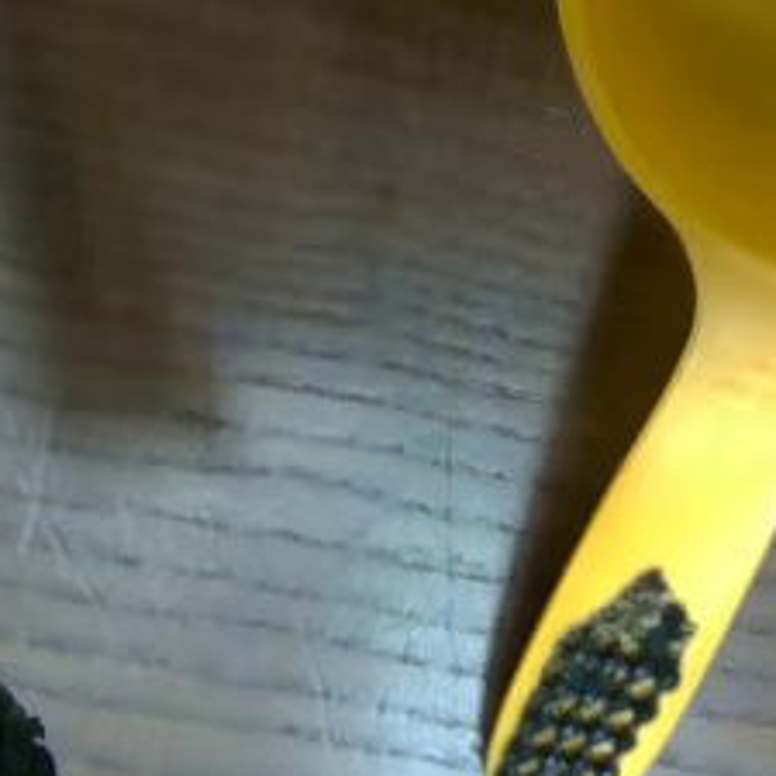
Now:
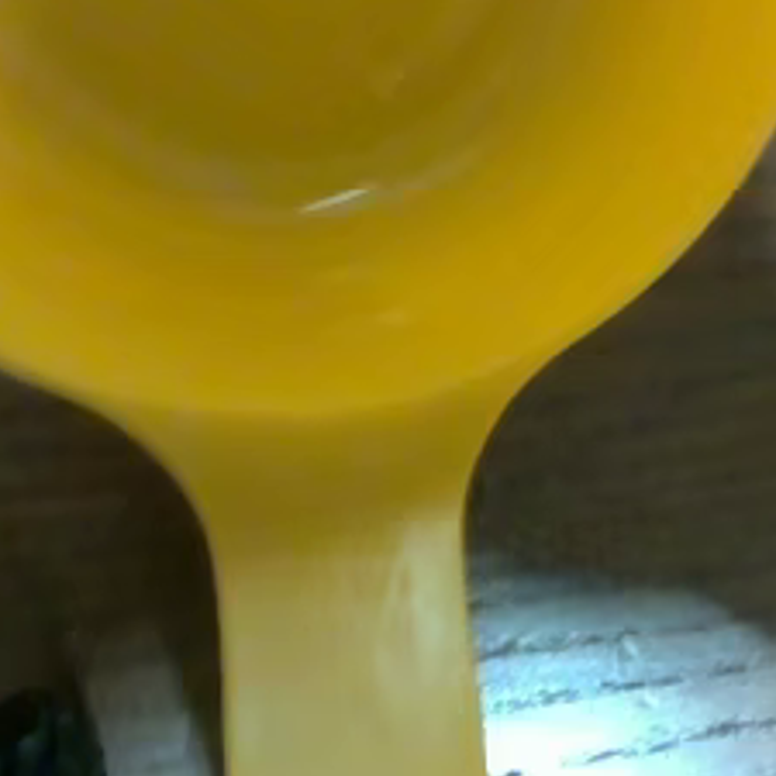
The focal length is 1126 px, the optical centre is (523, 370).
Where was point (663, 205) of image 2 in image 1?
out of view
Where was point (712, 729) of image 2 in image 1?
out of view
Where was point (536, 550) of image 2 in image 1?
out of view
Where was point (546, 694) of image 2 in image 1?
out of view
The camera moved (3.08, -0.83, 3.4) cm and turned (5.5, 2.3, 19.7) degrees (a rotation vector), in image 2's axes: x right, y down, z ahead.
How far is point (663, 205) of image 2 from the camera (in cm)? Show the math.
In image 1: out of view, so can't triangulate
Depth ≈ 7.0 cm
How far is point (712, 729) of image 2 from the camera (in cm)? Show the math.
In image 1: out of view, so can't triangulate
Depth ≈ 11.1 cm
